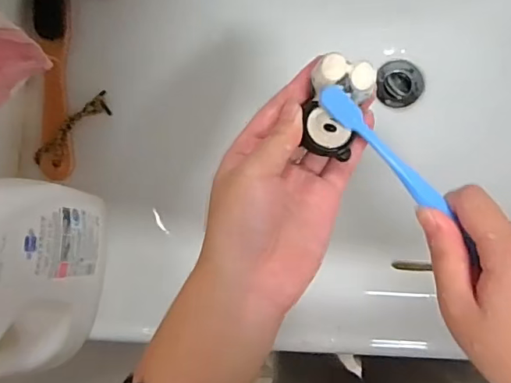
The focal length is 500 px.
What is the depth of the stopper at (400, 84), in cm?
62.9
